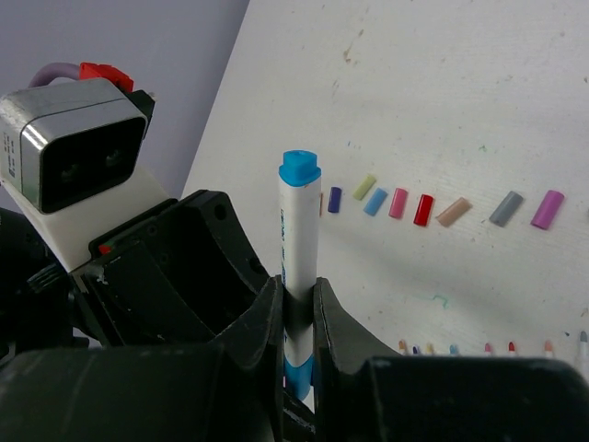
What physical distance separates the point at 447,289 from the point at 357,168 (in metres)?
0.175

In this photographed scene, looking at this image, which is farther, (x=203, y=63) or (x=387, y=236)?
(x=203, y=63)

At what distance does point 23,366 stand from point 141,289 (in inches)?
4.41

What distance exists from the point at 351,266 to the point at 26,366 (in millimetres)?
387

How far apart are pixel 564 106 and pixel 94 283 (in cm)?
35.9

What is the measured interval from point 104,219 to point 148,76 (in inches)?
23.01

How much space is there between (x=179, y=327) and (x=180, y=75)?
2.133 feet

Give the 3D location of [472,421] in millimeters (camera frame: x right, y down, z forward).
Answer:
(16, 18, 34)

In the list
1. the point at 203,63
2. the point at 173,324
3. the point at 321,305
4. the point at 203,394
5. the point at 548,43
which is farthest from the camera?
the point at 203,63

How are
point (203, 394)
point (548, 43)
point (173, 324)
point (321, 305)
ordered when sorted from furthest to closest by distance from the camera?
1. point (548, 43)
2. point (173, 324)
3. point (321, 305)
4. point (203, 394)

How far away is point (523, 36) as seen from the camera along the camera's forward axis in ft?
1.083

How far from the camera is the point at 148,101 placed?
0.475ft

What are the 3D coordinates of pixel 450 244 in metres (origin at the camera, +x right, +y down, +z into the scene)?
(0.140, 0.017, 0.341)

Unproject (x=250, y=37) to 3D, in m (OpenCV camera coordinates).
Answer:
(-0.093, -0.344, 0.654)

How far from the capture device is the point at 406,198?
1.249ft

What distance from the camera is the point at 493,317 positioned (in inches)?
12.00

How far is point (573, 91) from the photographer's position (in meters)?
0.295

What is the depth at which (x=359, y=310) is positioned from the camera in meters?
0.395

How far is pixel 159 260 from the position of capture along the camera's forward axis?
167 mm

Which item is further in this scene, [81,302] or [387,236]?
[387,236]

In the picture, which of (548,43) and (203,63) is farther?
(203,63)

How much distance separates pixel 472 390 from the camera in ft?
0.115

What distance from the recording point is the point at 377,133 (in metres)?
0.422
